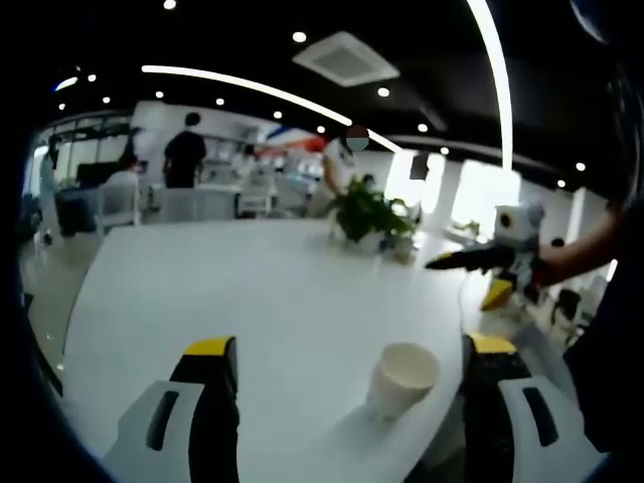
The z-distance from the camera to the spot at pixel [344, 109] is 4024 mm.
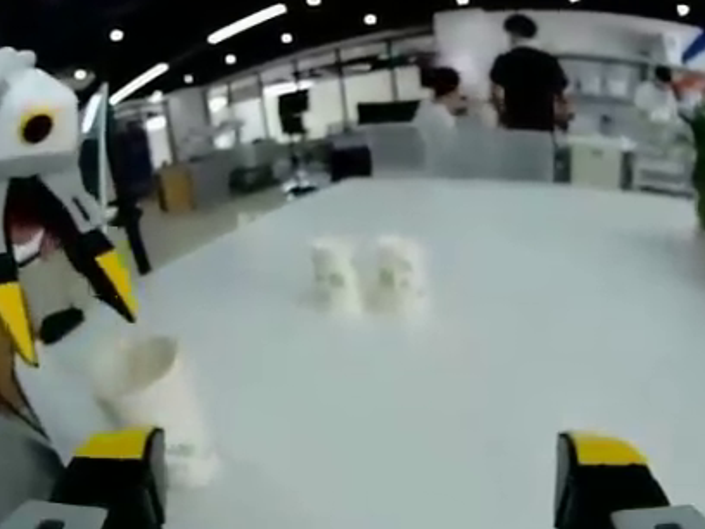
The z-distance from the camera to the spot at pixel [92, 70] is 3777 mm.
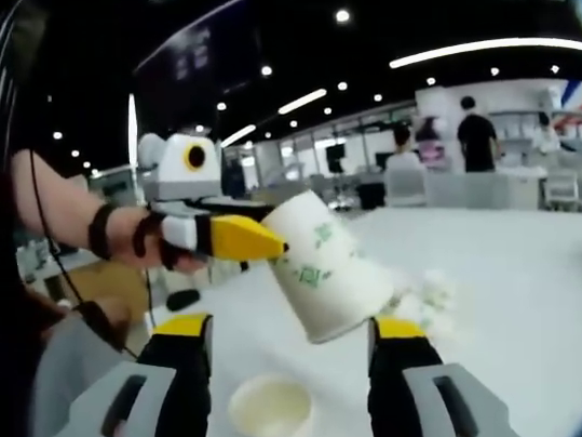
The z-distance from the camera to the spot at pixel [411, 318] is 259 mm.
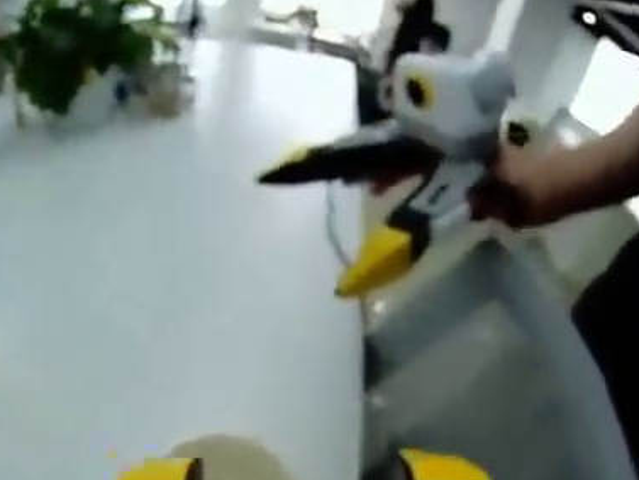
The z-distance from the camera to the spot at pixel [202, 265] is 369 mm.
